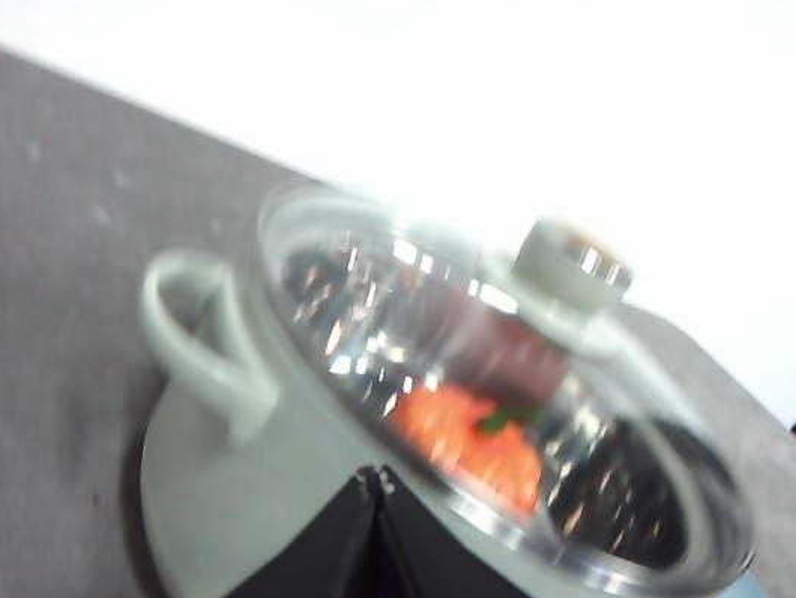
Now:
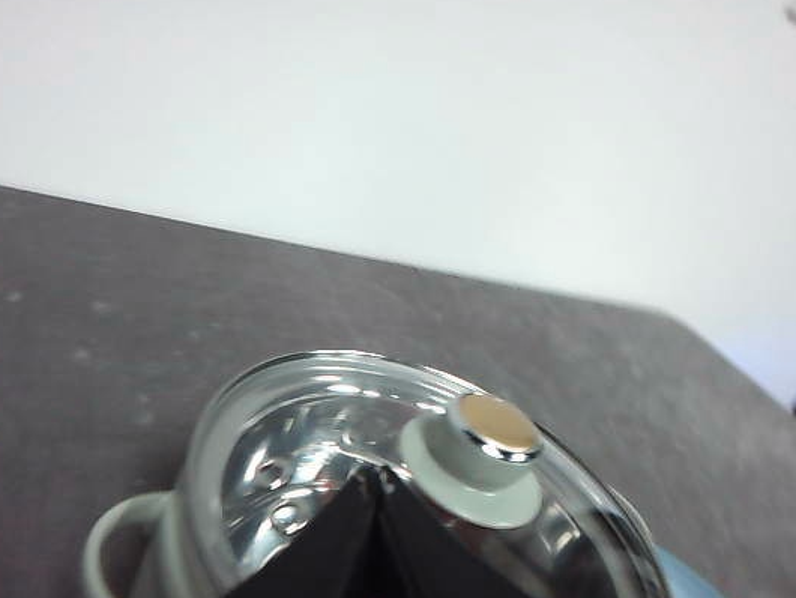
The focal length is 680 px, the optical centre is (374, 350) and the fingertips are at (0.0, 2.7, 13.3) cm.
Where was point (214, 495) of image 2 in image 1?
[279, 272]
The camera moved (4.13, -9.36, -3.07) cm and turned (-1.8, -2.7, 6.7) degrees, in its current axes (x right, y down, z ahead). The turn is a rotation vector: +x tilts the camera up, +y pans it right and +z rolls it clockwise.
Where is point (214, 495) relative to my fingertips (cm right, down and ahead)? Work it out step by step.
In image 1: (279, 272)
Lens distortion: small
With the camera's turn undone = (279, 272) rotated by (1.8, 2.7, -6.7) degrees = (301, 261)
Shift in y = 261 − 495 = -234 px
Pixels from centre = 261 − 350 = -89 px
Depth = (focal length × move down − pixels from centre × move ahead) / shift = (680 × (-9.36) − (-89) × (-3.07)) / (-234) = (-6364.8 − 273.23) / (-234) = -6638.03 / (-234) = 28.4 cm
Right of the camera = (x − centre x) × depth / focal length = (214 − 374) × 28.4 / 680 = -6.7 cm
Down from the camera = (y − centre y) × depth / focal length = (495 − 350) × 28.4 / 680 = 6.1 cm
From the fingertips = (right, down, depth) − fingertips = (-6.7, 6.1, 28.4) − (0.0, 2.7, 13.3) = (-6.7, 3.4, 15.1) cm
Between the fingers? no
